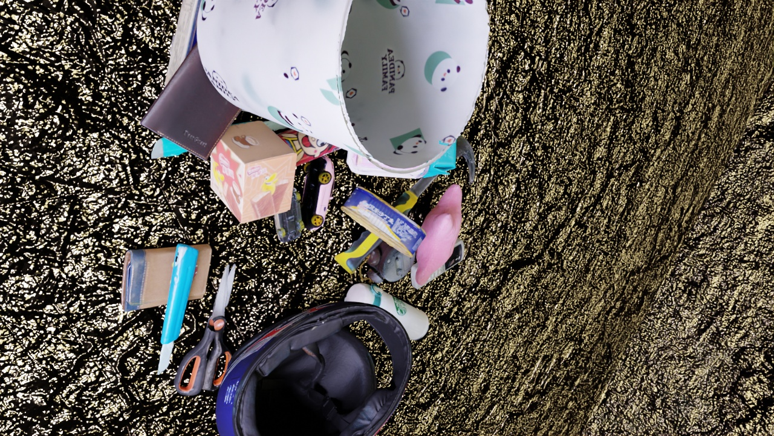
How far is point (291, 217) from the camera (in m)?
0.841
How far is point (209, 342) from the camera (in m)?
0.842
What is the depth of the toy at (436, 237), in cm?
108.5
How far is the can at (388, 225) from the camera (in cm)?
94.6
